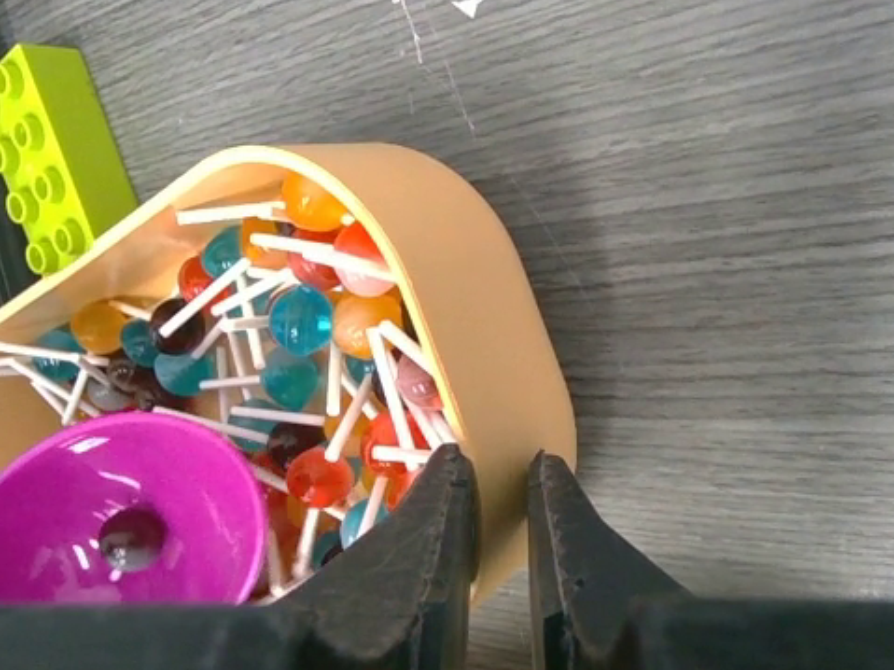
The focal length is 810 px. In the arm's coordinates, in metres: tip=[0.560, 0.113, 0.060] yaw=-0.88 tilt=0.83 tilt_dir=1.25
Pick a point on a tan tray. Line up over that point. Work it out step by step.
Tan tray: at (435, 226)
Spot straight below the gripper: (591, 422)
Error right in the image ≈ -0.013 m
Error up in the image ≈ 0.044 m
Image right, in the arm's axes = (cos(yaw), sin(yaw)) = (cos(-0.88), sin(-0.88)) = (0.637, -0.771)
Image up, in the arm's axes = (-sin(yaw), cos(yaw)) = (0.771, 0.637)
Move = error right · image right + error up · image up = -0.013 · (0.637, -0.771) + 0.044 · (0.771, 0.637) = (0.026, 0.038) m
Target = tip + move = (0.560, 0.113) + (0.026, 0.038) = (0.586, 0.151) m
Distance to move = √(0.026² + 0.038²) = 0.046 m
Lined up before moving (within 0.02 m)? 0.046 ≥ 0.02, so no
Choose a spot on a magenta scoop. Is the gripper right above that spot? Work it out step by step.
Magenta scoop: at (122, 516)
Spot straight below the gripper: (591, 422)
Error right in the image ≈ -0.105 m
Error up in the image ≈ -0.027 m
Image right, in the arm's axes = (cos(yaw), sin(yaw)) = (cos(-0.88), sin(-0.88)) = (0.637, -0.771)
Image up, in the arm's axes = (-sin(yaw), cos(yaw)) = (0.771, 0.637)
Move = error right · image right + error up · image up = -0.105 · (0.637, -0.771) + (-0.027) · (0.771, 0.637) = (-0.088, 0.064) m
Target = tip + move = (0.560, 0.113) + (-0.088, 0.064) = (0.472, 0.177) m
Distance to move = √((-0.088)² + 0.064²) = 0.109 m
Lined up (within 0.02 m)? 0.109 ≥ 0.02, so no
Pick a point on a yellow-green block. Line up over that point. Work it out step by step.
Yellow-green block: at (34, 105)
Spot straight below the gripper: (591, 422)
Error right in the image ≈ -0.164 m
Error up in the image ≈ 0.077 m
Image right, in the arm's axes = (cos(yaw), sin(yaw)) = (cos(-0.88), sin(-0.88)) = (0.637, -0.771)
Image up, in the arm's axes = (-sin(yaw), cos(yaw)) = (0.771, 0.637)
Move = error right · image right + error up · image up = -0.164 · (0.637, -0.771) + 0.077 · (0.771, 0.637) = (-0.045, 0.175) m
Target = tip + move = (0.560, 0.113) + (-0.045, 0.175) = (0.515, 0.288) m
Distance to move = √((-0.045)² + 0.175²) = 0.181 m
Lined up before moving (within 0.02 m)? 0.181 ≥ 0.02, so no
